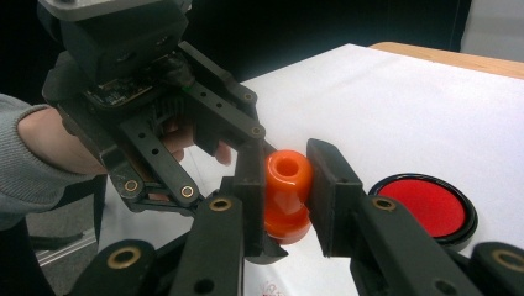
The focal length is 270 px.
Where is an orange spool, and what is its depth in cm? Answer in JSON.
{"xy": [288, 167], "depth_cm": 9.5}
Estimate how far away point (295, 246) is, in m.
0.201
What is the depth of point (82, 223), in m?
1.304
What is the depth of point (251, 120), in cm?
13.5
